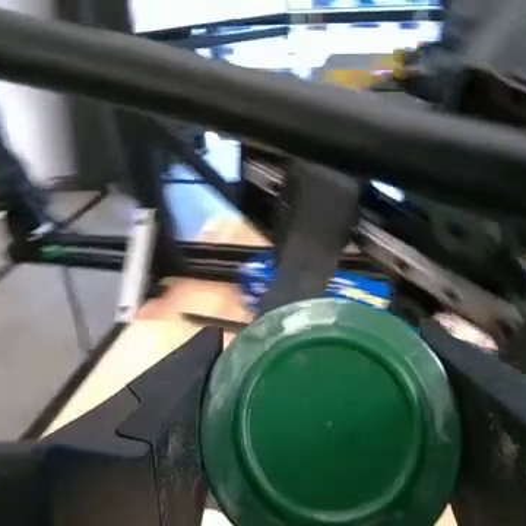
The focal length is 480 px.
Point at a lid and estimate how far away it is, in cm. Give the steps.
Pixel: (326, 412)
Edges: (202, 412), (458, 412)
Size in the image = 458 − 202 = 256 px
Actual size ≈ 4.3 cm
Depth = focal length × actual size ÷ size in the image = 480 × 4.3 ÷ 256 = 8.1 cm
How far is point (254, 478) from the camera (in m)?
0.08
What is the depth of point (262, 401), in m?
0.08
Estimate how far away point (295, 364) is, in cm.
8.0
